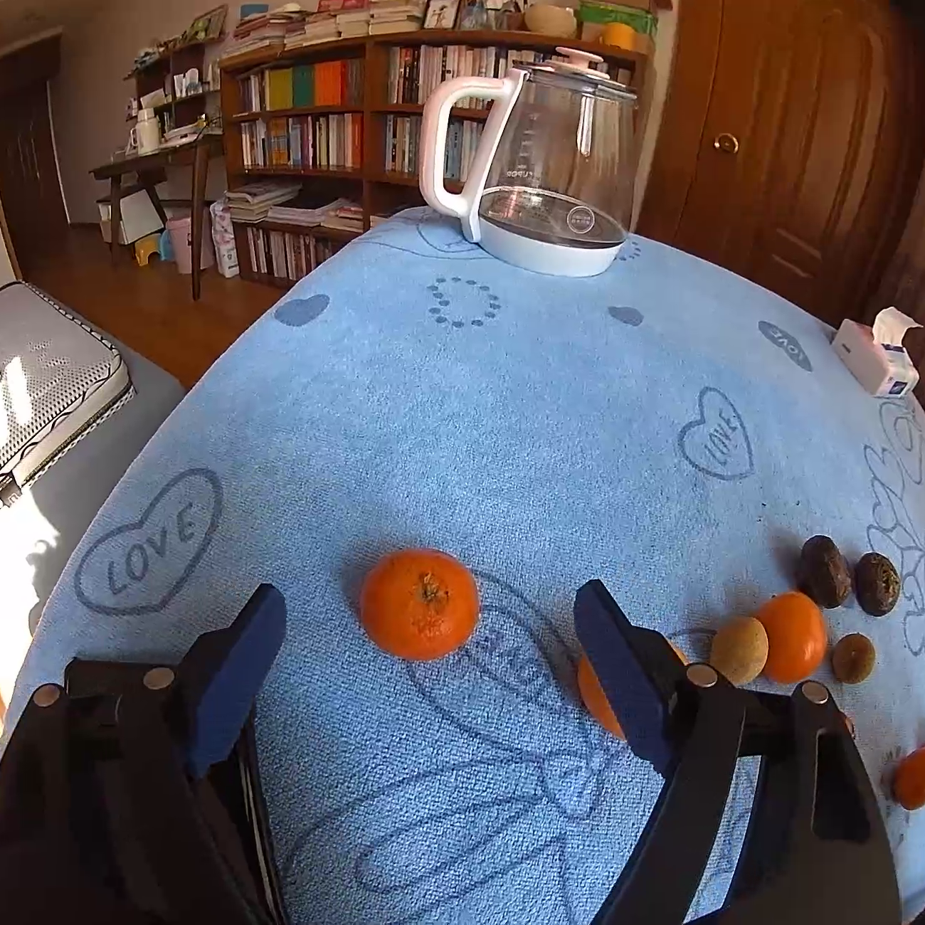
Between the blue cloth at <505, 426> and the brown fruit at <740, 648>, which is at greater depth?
The blue cloth
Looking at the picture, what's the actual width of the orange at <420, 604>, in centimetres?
3.9 cm
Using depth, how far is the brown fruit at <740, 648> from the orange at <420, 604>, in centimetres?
12.5 cm
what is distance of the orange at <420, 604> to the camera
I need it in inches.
5.0 in
